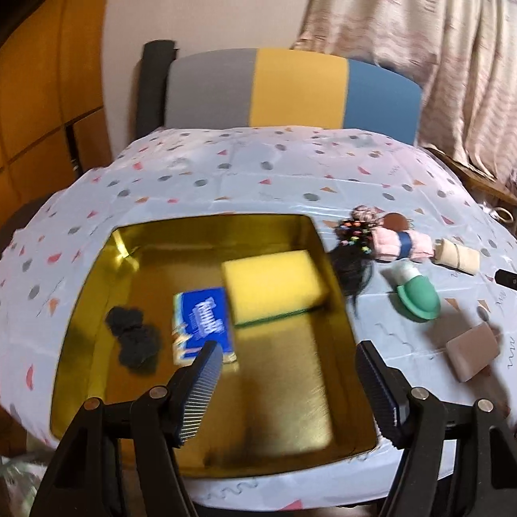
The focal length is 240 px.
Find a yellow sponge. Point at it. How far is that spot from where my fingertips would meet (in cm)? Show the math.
Where the fingertips would meet: at (287, 341), depth ≈ 13.1 cm
Yellow sponge: at (274, 286), depth ≈ 25.2 cm
Ahead = object depth - fingertip depth = 25.2 - 13.1 = 12.1 cm
Right of the fingertips ≈ -1.4 cm
Down from the fingertips ≈ -2.5 cm
Straight-line distance = √(ahead² + right² + down²) = √(12.1² + (-1.4)² + (-2.5)²) = 12.4 cm
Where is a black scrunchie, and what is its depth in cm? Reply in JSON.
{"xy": [134, 336], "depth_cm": 20.4}
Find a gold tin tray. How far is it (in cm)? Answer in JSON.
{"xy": [94, 278], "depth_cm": 22.3}
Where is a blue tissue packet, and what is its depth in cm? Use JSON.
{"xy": [204, 322], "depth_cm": 21.3}
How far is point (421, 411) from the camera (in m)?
0.06
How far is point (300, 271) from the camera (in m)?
0.27
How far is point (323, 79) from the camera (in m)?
0.74
